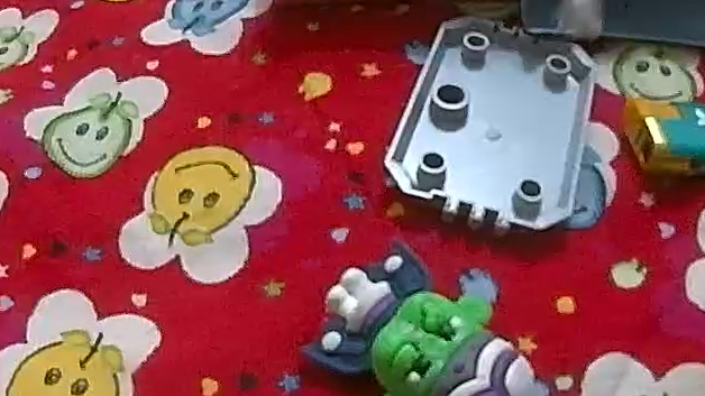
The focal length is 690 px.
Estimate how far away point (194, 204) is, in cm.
16.1
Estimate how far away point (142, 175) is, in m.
0.165
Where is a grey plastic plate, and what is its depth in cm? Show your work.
Position in the image: (491, 139)
Endpoints: (407, 103), (582, 152)
Size in the image = √((582 − 407)² + (152 − 103)²) = 182 px
True size ≈ 4.7 cm
Depth = focal length × true size / size in the image = 690 × 4.7 / 182 = 17.8 cm
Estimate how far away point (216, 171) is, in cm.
16.7
